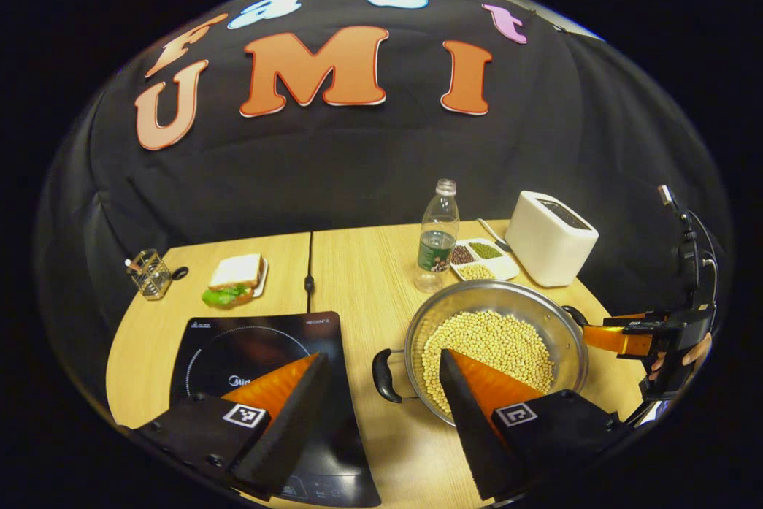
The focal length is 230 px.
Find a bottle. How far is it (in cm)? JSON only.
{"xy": [442, 216], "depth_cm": 35.8}
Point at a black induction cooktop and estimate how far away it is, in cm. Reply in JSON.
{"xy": [234, 349], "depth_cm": 27.2}
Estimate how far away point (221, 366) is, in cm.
24.1
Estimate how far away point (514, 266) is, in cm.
49.6
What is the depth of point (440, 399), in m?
0.24
